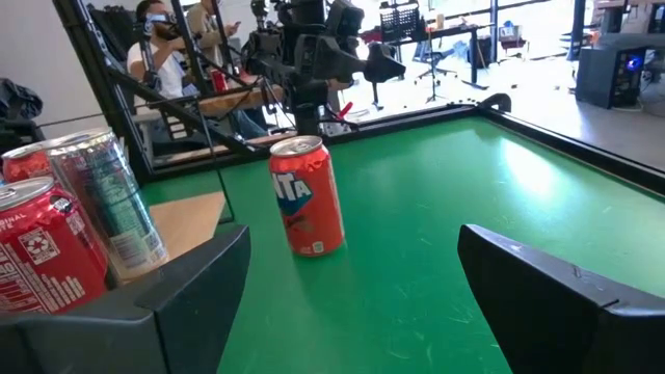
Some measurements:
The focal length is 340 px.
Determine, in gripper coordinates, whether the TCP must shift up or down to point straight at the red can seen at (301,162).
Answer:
down
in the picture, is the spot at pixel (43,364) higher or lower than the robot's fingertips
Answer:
lower
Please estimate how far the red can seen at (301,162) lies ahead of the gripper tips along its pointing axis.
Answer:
0.220 m
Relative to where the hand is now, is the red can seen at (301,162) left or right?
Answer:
left
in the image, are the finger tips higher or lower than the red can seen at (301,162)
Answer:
lower
